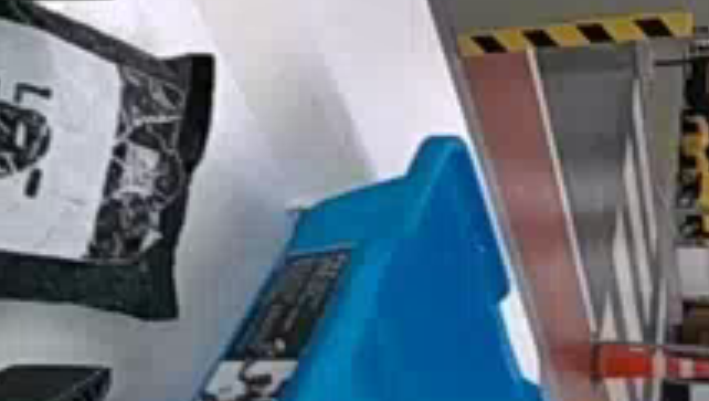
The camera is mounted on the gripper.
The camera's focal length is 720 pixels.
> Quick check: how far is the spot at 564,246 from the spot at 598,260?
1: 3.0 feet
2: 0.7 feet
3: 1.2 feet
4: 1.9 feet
1
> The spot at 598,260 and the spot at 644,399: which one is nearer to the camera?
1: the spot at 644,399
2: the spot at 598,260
2
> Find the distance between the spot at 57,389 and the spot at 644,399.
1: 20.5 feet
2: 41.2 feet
1
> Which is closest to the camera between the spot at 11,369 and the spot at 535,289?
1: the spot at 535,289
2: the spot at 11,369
2
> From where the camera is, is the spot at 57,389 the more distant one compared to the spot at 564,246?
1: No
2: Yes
1
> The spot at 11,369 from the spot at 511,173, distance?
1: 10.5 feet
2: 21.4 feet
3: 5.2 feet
1
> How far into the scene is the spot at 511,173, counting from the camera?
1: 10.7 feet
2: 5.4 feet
1
